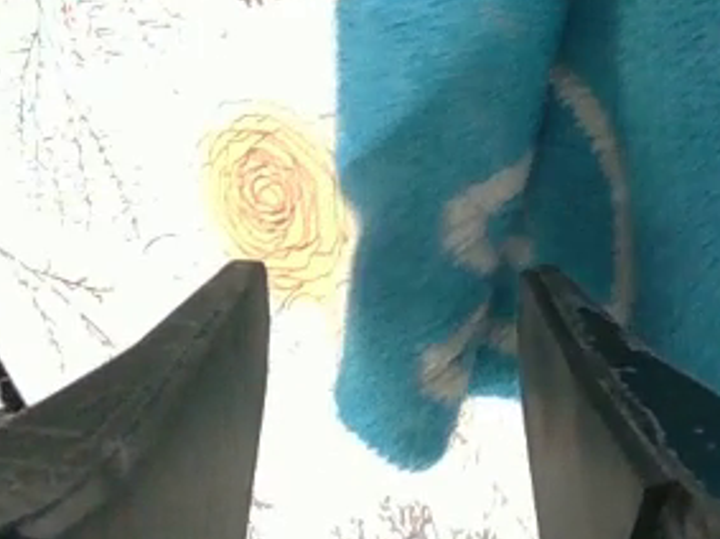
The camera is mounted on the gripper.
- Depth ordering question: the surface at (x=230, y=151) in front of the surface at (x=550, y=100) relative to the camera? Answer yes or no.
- No.
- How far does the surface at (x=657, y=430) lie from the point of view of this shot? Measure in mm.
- Approximately 88 mm.
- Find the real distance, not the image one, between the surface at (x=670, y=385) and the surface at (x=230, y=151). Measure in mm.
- Approximately 125 mm.
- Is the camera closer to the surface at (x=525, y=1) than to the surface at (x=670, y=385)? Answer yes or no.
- No.
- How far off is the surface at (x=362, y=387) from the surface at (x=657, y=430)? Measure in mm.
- Approximately 82 mm.
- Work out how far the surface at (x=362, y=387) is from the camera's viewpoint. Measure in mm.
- Approximately 167 mm.
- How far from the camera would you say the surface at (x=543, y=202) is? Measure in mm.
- Approximately 153 mm.
